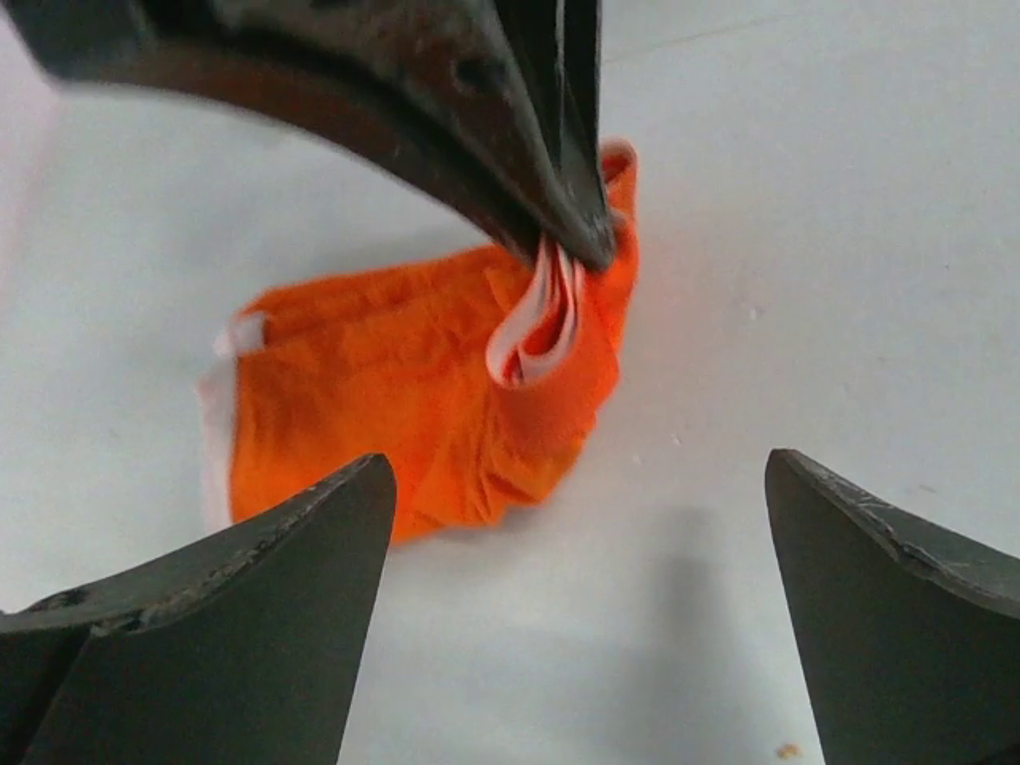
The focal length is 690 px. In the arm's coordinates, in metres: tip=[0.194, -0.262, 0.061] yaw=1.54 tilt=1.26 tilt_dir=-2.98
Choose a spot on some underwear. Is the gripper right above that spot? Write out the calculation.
Underwear: at (439, 365)
Spot straight below the gripper: (679, 504)
Offset right in the picture: about -0.077 m
Offset up in the picture: about 0.050 m
Picture right, in the arm's axes = (cos(yaw), sin(yaw)) = (cos(1.54), sin(1.54)) = (0.031, 1.000)
Picture up, in the arm's axes = (-sin(yaw), cos(yaw)) = (-1.000, 0.031)
Move = offset right * picture right + offset up * picture up = -0.077 * (0.031, 1.000) + 0.050 * (-1.000, 0.031) = (-0.052, -0.075) m
Target = tip + move = (0.194, -0.262) + (-0.052, -0.075) = (0.142, -0.337) m
Length of the move = sqrt((-0.052)^2 + (-0.075)^2) = 0.091 m
Lined up (within 0.02 m)? 0.091 >= 0.02, so no
